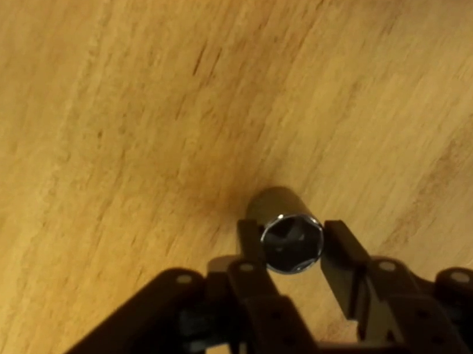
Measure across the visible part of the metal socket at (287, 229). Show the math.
True size ≈ 3.6 cm
Edge pixels: (270, 188), (304, 269)
Apparent size = √((304 - 270)² + (269 - 188)²) = 88 px
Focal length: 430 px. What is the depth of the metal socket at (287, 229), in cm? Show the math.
Depth = focal length × true size / apparent size = 430 × 3.6 / 88 = 17.6 cm
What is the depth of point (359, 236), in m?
0.195
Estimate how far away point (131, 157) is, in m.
0.167
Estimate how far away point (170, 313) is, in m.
0.104
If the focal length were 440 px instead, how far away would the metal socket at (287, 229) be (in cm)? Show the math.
Depth = focal length × true size / apparent size = 440 × 3.6 / 88 = 18.0 cm
